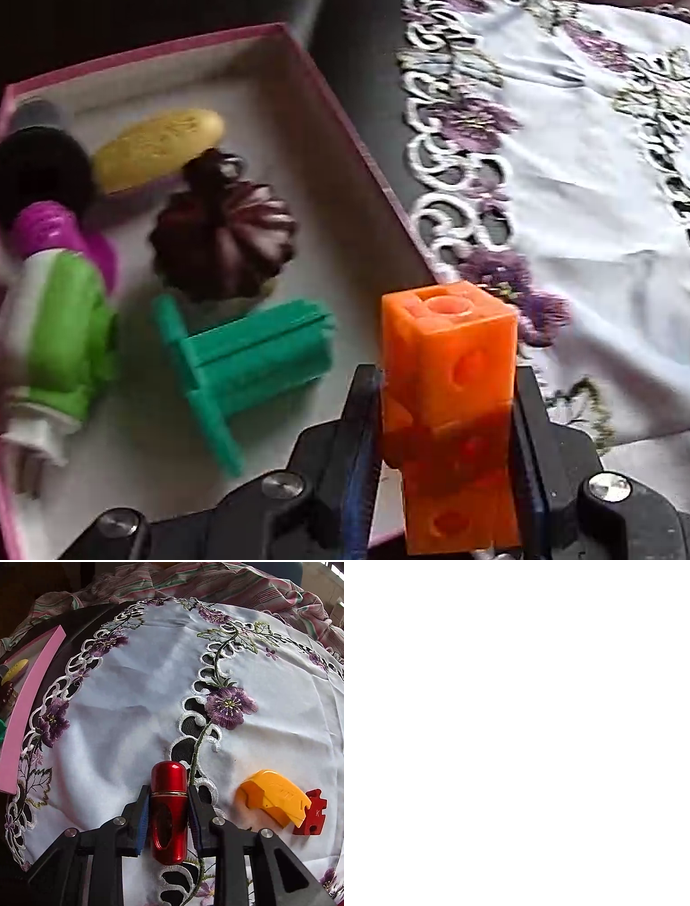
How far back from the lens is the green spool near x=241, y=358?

19.0 centimeters.

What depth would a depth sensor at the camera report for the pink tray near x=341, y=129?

27.5 centimeters.

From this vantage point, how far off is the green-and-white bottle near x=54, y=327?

17.5 centimeters.

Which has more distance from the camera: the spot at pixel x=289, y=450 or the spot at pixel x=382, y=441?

The spot at pixel x=289, y=450.

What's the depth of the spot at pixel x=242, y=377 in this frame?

19.0 centimeters.

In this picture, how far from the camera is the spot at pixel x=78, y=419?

18.3 centimeters.

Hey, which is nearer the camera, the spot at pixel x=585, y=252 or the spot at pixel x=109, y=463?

The spot at pixel x=109, y=463.

